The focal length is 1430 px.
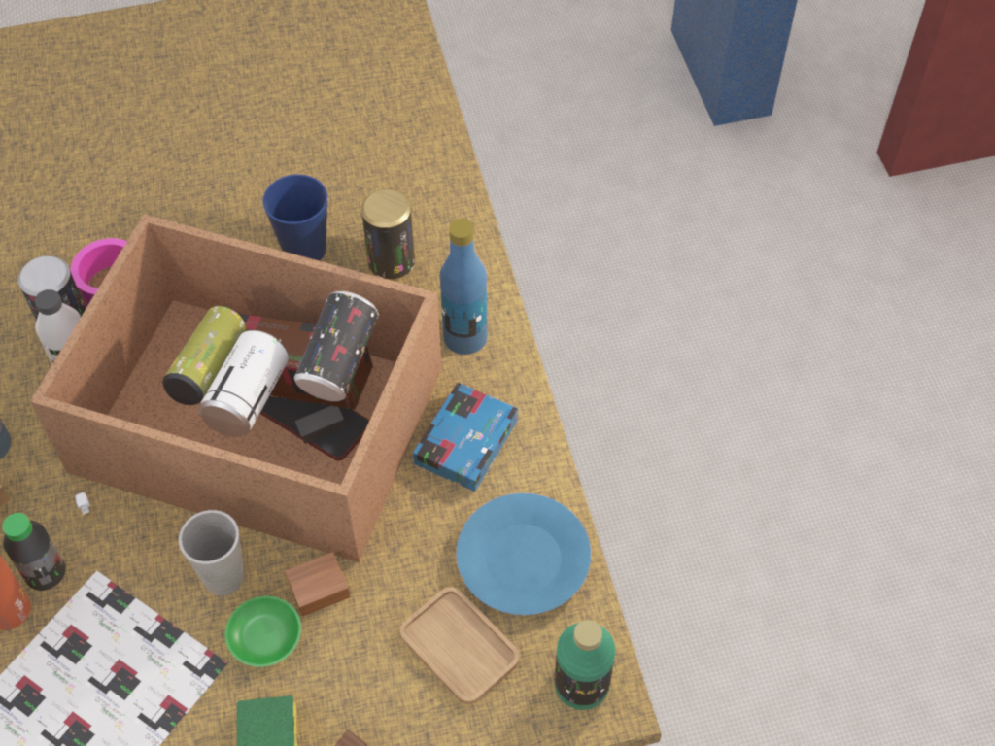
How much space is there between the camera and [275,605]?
1702 millimetres

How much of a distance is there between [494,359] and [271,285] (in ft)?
1.018

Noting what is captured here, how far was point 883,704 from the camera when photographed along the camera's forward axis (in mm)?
2629

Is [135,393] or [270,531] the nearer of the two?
[270,531]

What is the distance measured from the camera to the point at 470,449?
1799 millimetres

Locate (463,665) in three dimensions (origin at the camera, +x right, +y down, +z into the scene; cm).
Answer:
(-4.0, 34.3, 166.8)

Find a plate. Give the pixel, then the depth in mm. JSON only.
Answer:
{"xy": [523, 554], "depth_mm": 1747}

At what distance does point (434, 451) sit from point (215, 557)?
0.299 metres

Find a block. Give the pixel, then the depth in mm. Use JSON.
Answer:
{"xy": [318, 584], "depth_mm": 1699}

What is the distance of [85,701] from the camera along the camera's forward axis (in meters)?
1.648

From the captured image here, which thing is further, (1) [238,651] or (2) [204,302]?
(2) [204,302]

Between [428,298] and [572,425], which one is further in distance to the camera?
[572,425]

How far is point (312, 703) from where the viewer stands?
164.7 cm

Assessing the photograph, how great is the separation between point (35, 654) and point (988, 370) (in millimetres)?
2116

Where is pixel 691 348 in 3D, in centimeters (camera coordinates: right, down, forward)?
(41.7, -5.3, 307.0)

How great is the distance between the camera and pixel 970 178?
333.3 centimetres

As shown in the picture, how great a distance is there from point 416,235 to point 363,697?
68.6 cm

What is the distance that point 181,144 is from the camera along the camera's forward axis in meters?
2.126

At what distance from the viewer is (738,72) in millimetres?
3285
